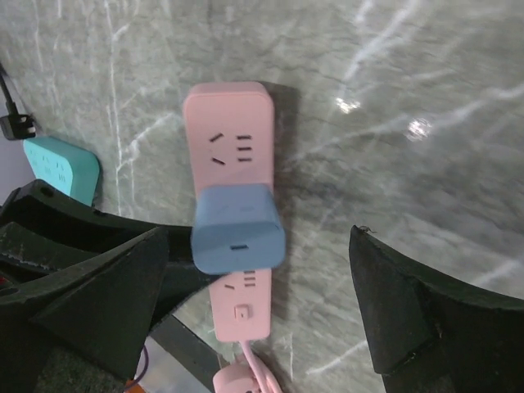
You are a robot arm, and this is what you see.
Taken left-right from the claw, the socket near 68,167 is located 21.9cm to the left.
The axial distance from the jaws to the socket near 68,167 is 16.8cm.
